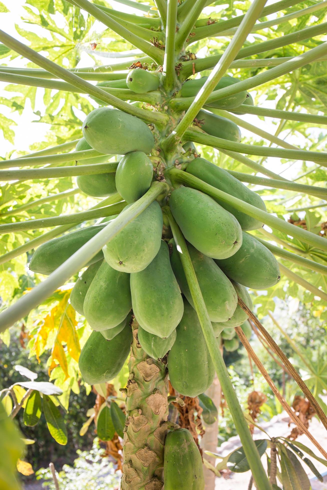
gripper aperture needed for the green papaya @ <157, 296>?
My estimate is 0.10 metres.
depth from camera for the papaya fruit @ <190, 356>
1.29 metres, roughly.
